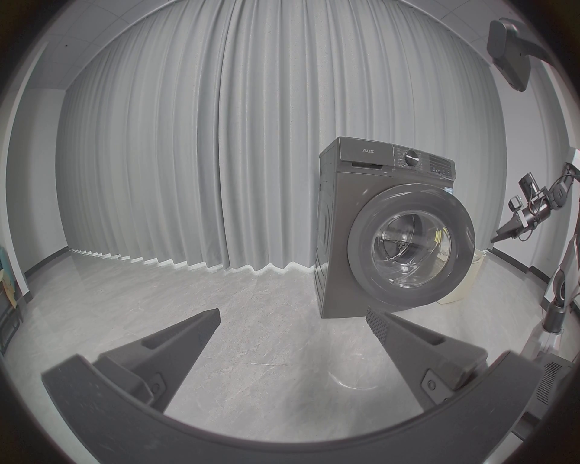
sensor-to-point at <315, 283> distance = 100.3 centimetres.
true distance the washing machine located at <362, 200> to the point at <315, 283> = 66.1 centimetres.
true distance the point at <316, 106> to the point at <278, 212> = 76.5 centimetres.
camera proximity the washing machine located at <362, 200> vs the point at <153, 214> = The washing machine located at <362, 200>.
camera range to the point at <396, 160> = 47.5 centimetres.
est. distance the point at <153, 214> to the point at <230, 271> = 81.7 centimetres.
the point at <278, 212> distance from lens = 107.1 centimetres.
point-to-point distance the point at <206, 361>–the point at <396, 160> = 110.3 centimetres.
